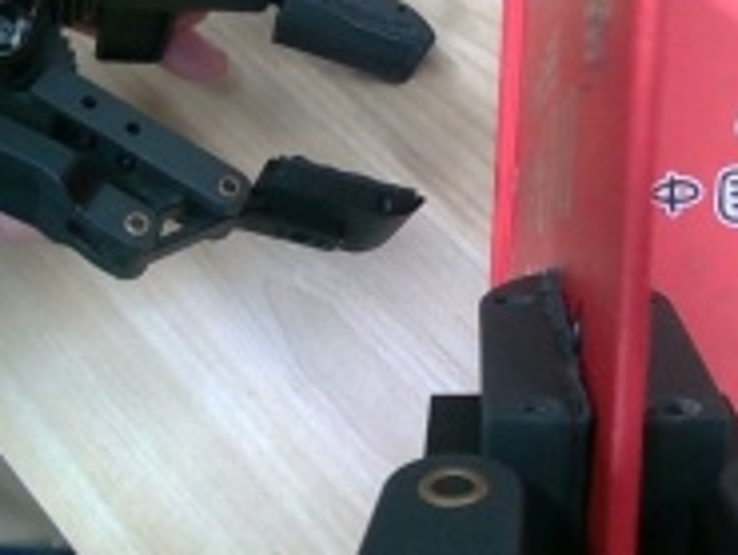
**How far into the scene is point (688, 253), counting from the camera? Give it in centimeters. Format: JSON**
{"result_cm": 20.9}

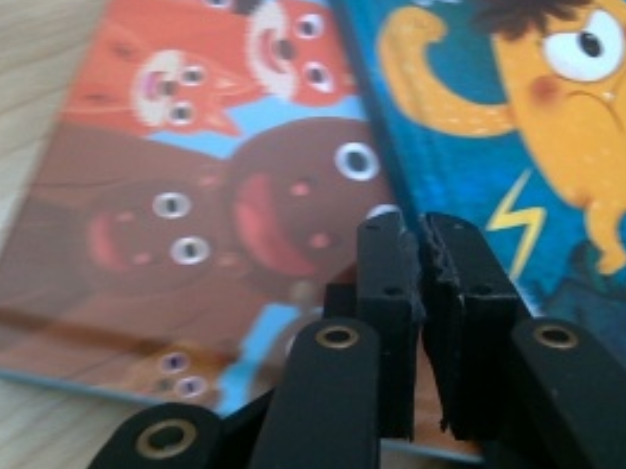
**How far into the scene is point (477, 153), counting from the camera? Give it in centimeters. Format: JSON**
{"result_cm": 11.9}

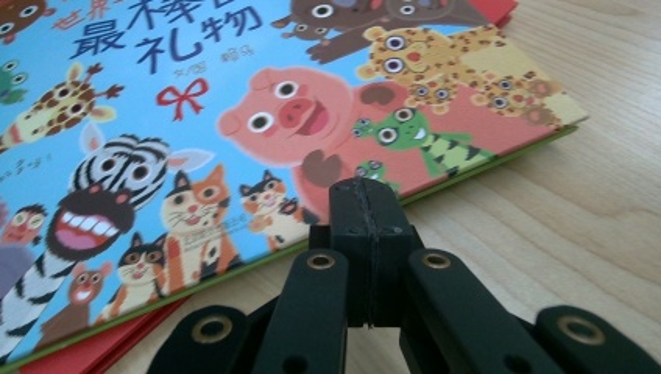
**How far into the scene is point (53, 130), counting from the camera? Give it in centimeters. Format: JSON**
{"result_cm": 14.5}

